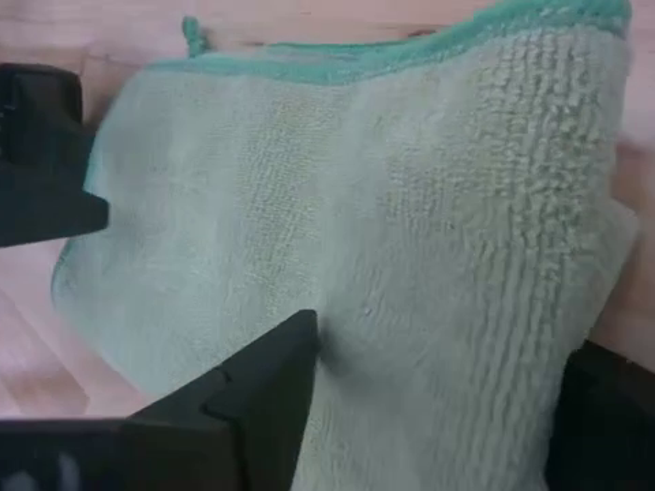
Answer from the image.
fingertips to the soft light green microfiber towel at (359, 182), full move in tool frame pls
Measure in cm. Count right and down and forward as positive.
(-1.2, -3.3, +0.7)
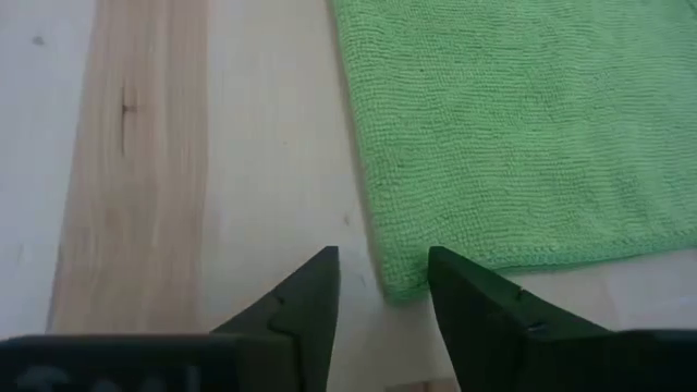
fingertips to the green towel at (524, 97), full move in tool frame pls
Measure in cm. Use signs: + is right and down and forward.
(+5.8, -4.4, +4.8)
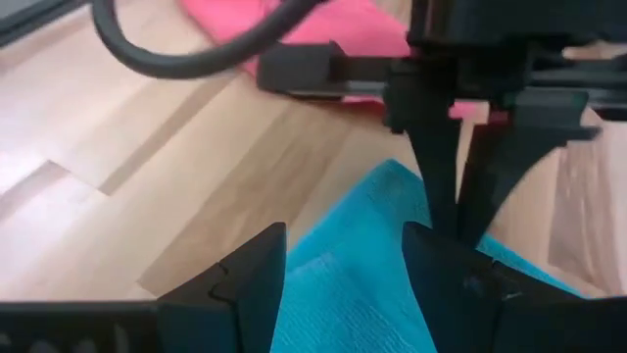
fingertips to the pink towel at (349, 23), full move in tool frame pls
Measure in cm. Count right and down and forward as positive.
(+1.6, -8.2, +18.4)
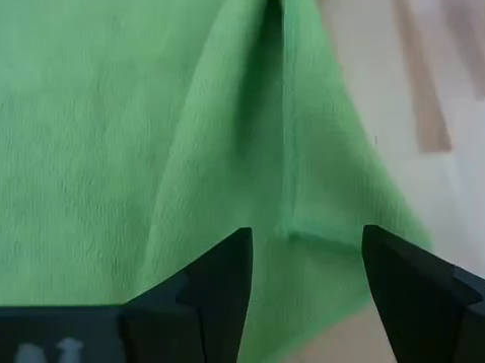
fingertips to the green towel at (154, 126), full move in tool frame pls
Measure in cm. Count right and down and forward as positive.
(-6.6, -2.9, +5.3)
